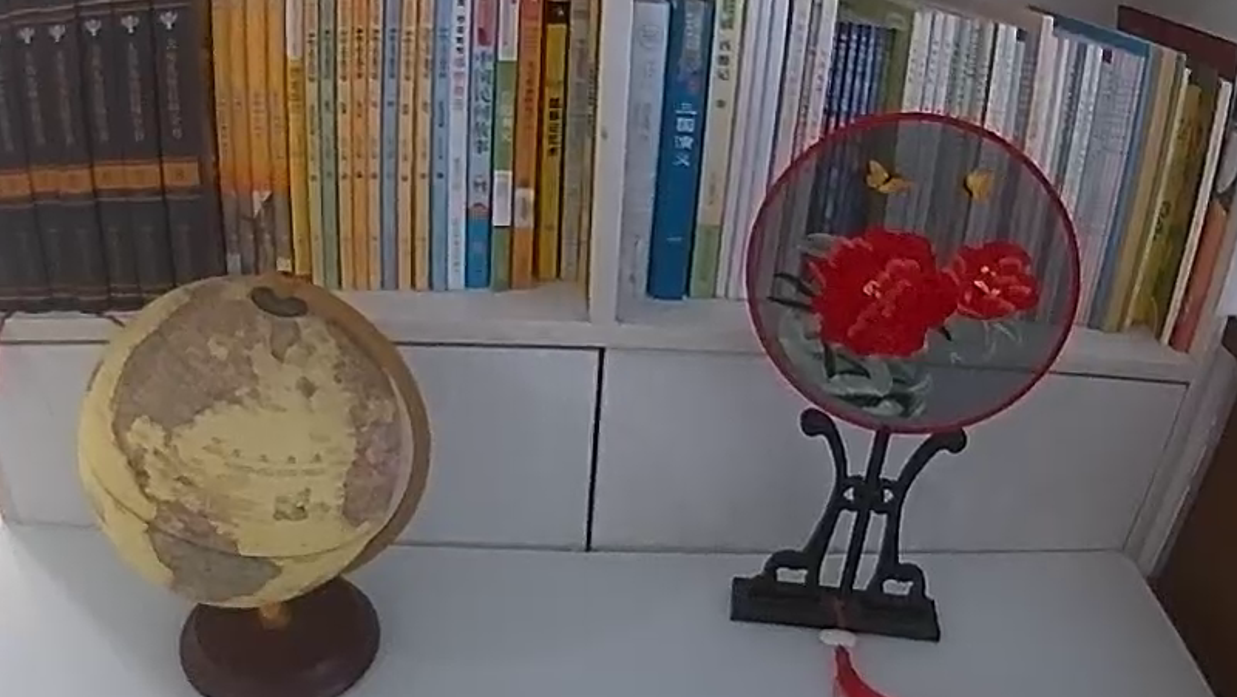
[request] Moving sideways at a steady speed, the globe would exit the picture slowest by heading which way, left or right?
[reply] right
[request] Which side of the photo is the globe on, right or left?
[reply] left
